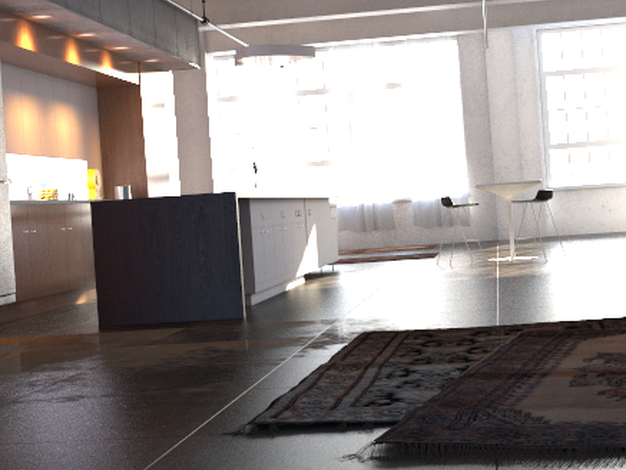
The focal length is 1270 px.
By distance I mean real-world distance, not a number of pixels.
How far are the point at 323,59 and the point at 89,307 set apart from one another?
1214 cm

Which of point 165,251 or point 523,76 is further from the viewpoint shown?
point 523,76

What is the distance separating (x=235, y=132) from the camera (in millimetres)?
23676

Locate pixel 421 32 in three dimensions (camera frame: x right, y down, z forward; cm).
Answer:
(175, -326, 2027)

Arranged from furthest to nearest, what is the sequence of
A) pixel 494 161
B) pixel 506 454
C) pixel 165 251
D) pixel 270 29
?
pixel 494 161, pixel 270 29, pixel 165 251, pixel 506 454

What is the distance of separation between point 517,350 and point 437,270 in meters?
8.21

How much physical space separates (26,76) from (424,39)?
11244 mm

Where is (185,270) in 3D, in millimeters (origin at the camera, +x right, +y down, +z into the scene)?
(-968, 266, 9675)

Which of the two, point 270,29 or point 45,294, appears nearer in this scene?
point 45,294

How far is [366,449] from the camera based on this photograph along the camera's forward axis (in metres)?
4.00

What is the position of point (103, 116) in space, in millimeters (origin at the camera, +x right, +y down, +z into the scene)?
(-2540, -1438, 15421)

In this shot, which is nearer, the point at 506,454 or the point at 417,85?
the point at 506,454

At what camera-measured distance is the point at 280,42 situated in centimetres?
2061

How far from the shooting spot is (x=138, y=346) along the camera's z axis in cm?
803

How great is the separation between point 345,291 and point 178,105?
9.71 metres

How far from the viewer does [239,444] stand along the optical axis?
433 cm

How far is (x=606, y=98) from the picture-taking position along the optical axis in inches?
899

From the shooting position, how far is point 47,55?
1222 centimetres

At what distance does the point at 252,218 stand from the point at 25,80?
3636 mm

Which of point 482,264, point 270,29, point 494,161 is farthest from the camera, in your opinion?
point 494,161

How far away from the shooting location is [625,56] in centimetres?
2278

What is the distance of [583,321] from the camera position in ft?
24.3

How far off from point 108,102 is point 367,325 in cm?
799
